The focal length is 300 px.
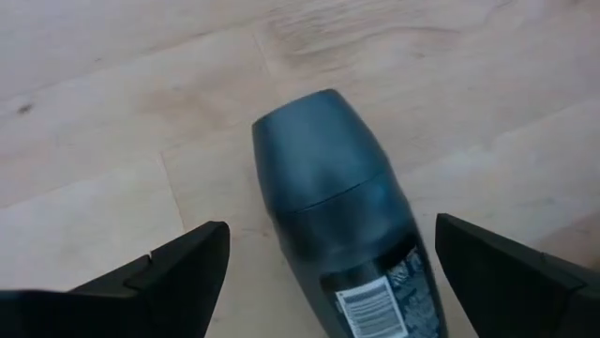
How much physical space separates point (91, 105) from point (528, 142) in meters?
0.190

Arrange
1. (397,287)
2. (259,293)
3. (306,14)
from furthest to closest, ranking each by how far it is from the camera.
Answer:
(306,14)
(259,293)
(397,287)

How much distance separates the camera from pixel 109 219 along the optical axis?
0.120 m

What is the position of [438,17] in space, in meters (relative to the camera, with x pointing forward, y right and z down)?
(0.142, 0.064, -0.073)

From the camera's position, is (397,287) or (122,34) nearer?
(397,287)

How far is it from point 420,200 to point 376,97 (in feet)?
0.158

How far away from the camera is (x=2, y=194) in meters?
0.121

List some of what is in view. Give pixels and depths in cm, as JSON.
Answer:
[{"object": "rounded cap", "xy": [319, 150], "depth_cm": 8.1}]

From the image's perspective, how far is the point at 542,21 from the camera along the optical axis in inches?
5.65

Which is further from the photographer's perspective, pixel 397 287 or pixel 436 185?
pixel 436 185

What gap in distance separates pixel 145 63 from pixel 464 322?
17.0 cm

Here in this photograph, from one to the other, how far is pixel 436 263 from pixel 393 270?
51mm

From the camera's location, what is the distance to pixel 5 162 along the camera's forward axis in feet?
0.404

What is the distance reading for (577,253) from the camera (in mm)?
122

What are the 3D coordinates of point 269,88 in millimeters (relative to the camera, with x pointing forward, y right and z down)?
(133, -14, -37)

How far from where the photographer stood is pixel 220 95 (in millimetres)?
131

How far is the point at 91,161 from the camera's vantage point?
0.407 feet

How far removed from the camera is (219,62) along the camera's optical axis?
0.135m
